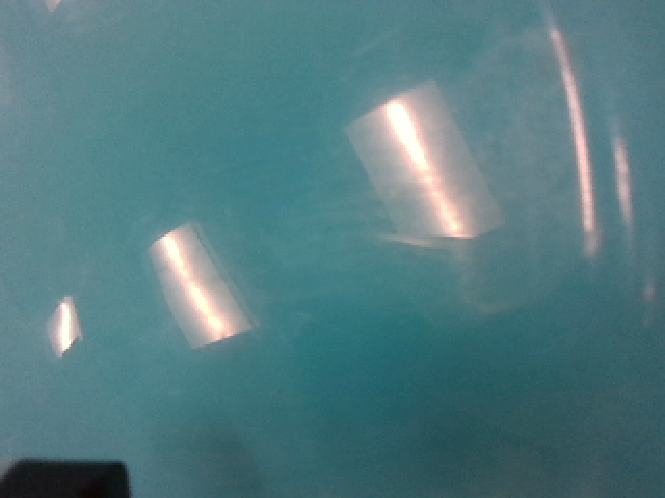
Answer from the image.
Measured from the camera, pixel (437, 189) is 7.6 centimetres away.
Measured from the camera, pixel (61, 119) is 9.9 centimetres away.
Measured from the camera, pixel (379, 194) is 7.9 centimetres away.
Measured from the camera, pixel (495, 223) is 7.4 centimetres away.
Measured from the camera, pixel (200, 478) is 9.4 centimetres away.
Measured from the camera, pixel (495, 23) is 7.1 centimetres away.
